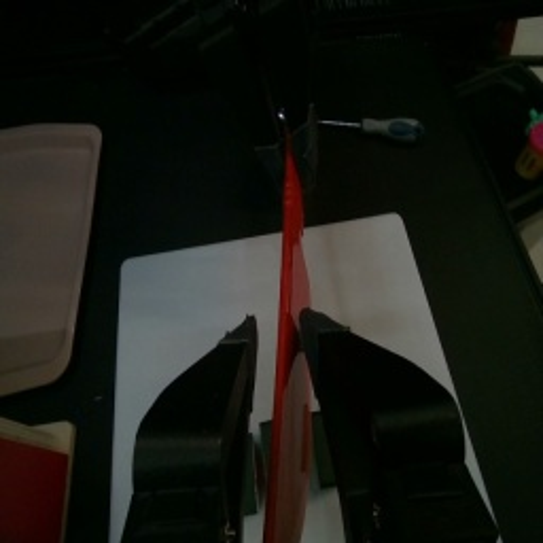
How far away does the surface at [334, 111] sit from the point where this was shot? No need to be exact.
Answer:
0.37 m.
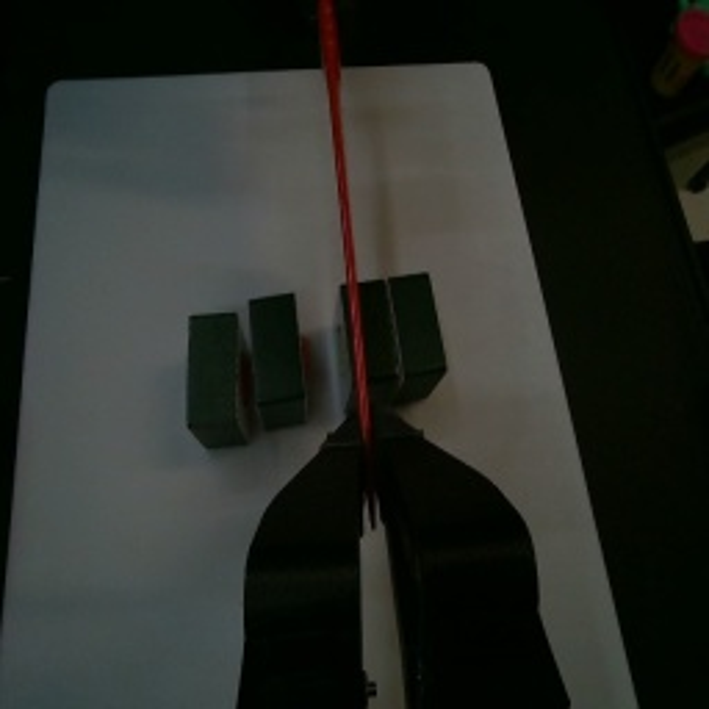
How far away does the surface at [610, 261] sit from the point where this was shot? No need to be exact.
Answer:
0.24 m.
